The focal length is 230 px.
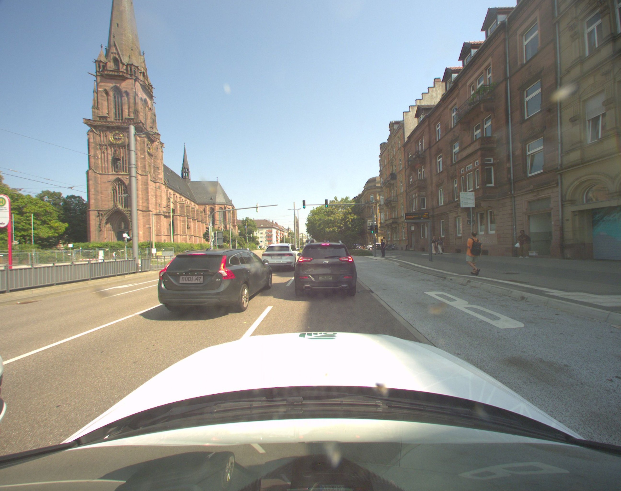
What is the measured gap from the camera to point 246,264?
5.88 m

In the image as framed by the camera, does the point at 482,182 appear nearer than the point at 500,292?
No

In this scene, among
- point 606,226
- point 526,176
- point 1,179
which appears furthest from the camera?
point 1,179

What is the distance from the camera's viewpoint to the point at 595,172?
1113 cm

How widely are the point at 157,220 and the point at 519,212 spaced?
76071mm

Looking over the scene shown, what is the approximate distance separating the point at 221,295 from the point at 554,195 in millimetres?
17921

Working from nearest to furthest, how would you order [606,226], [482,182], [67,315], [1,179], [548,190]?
1. [67,315]
2. [606,226]
3. [548,190]
4. [482,182]
5. [1,179]

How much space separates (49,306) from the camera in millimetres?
6945

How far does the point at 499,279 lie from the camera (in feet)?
25.0

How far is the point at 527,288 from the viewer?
5956 millimetres

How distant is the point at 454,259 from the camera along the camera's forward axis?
15.9 m

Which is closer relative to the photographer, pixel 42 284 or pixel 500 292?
pixel 500 292

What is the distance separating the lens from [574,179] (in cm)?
1200

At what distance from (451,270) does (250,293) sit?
30.1ft

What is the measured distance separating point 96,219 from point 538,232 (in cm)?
7761

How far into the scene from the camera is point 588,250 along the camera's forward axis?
1209cm

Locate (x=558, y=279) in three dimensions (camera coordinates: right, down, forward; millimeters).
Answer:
(7873, 1134, 7496)

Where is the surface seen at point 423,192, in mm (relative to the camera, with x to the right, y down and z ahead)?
(13047, -6173, 27987)

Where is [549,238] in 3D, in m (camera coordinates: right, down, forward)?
(15.08, -0.34, 14.91)

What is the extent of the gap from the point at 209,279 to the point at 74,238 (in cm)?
8883

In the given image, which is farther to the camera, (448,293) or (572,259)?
(572,259)

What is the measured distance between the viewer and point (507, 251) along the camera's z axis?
1622 centimetres

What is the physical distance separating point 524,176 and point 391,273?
39.4 feet
